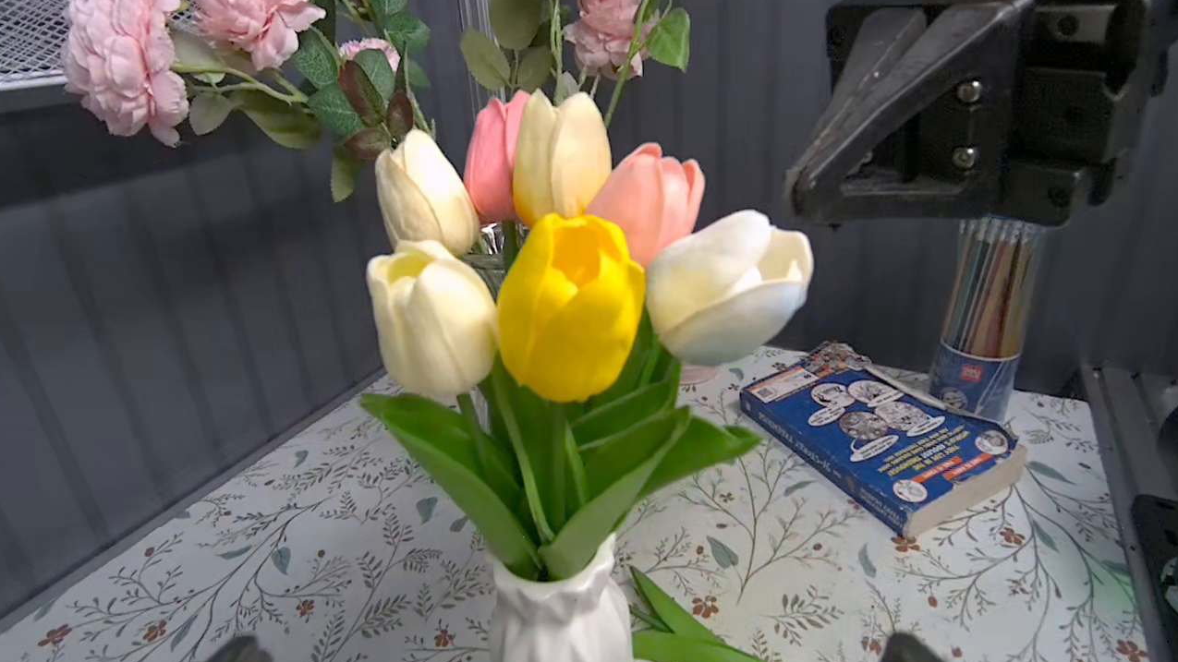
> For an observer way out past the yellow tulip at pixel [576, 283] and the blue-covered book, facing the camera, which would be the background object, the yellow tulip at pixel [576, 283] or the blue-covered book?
The yellow tulip
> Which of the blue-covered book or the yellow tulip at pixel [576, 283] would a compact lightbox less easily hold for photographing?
The blue-covered book
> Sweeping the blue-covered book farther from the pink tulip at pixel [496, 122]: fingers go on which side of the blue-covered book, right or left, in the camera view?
Left
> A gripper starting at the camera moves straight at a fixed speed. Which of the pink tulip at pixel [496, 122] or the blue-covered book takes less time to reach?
The pink tulip
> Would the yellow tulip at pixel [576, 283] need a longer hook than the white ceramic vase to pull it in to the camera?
No
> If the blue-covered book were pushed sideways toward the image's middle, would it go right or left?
Left
